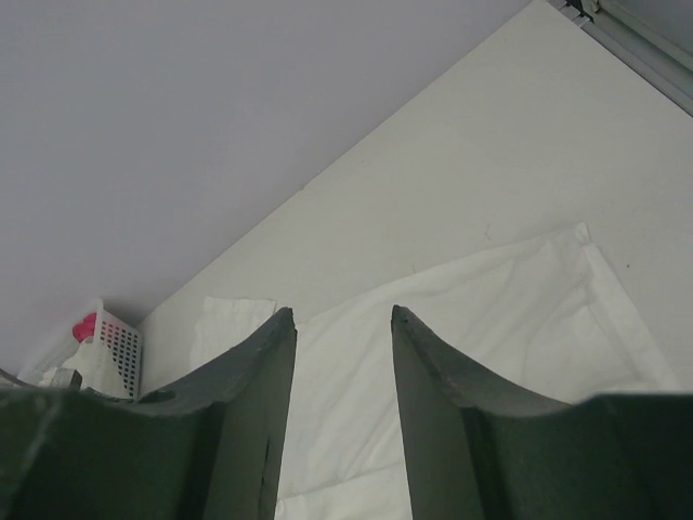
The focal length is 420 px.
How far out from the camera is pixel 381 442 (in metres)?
0.418

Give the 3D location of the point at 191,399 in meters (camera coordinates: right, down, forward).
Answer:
(-0.026, 0.022, 0.070)

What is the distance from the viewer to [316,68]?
20.60 inches

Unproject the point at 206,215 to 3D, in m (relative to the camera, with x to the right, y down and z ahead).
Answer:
(-0.224, -0.080, 0.667)

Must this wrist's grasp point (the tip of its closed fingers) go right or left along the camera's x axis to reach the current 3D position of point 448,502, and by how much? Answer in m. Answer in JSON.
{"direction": "right", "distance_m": 0.019}

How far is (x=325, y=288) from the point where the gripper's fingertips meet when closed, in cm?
40.5

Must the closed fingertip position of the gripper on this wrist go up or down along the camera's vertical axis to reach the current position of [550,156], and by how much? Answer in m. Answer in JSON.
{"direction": "up", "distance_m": 0.128}

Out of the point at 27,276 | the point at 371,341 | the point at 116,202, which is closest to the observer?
the point at 371,341

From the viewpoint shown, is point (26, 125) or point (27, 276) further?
point (27, 276)

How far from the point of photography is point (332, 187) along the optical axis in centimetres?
62.1

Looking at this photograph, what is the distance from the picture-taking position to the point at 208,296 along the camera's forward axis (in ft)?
2.377

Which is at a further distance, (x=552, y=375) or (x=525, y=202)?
(x=525, y=202)

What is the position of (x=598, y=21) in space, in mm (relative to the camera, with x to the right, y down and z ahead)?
(295, -288, 492)

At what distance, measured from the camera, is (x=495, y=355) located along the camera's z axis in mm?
381

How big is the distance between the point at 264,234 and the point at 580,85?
474 mm

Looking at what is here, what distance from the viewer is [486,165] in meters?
0.468

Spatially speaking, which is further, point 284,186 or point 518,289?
point 284,186

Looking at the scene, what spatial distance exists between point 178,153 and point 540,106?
453mm

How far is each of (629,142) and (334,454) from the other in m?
0.419

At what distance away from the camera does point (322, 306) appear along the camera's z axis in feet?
1.789

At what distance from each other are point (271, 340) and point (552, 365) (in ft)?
1.028

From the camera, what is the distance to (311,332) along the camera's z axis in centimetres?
53.9

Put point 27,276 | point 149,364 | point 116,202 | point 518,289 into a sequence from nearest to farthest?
1. point 518,289
2. point 116,202
3. point 27,276
4. point 149,364

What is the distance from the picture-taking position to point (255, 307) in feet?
2.073

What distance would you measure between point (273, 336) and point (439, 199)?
41.2 cm

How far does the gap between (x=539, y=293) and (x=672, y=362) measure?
108mm

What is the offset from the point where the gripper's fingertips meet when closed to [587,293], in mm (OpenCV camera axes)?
(204, 5, 204)
